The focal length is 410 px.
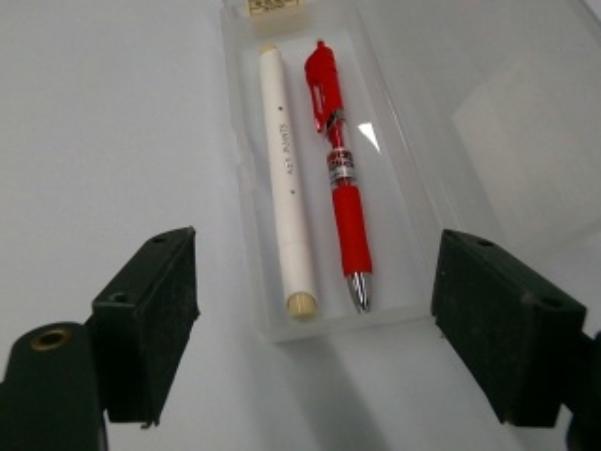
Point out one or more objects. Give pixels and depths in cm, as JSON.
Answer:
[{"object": "red pen", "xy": [339, 179], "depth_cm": 17.5}, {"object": "white marker", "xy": [288, 179], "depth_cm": 18.2}]

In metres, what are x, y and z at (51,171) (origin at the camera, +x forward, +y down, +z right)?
(0.207, -0.028, -0.132)

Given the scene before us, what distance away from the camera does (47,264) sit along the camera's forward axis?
183 millimetres

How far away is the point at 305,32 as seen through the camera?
23.4 centimetres

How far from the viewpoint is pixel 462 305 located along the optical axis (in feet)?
0.293

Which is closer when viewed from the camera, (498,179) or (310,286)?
(498,179)

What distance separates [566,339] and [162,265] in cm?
7.3

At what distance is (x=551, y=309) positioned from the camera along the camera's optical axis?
6.8 cm

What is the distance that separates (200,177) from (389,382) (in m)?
0.123

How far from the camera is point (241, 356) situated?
0.156m

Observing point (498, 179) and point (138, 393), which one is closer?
point (138, 393)

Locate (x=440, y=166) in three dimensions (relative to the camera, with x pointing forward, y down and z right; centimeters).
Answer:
(18.6, -2.6, 6.2)

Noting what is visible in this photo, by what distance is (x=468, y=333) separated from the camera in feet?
0.287

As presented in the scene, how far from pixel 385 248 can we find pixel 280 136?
0.235 feet

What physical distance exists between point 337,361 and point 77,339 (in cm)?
10.6

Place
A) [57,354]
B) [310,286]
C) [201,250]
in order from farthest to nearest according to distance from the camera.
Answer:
[201,250] > [310,286] > [57,354]

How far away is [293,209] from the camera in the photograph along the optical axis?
0.175 m

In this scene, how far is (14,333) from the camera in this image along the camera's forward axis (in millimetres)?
169
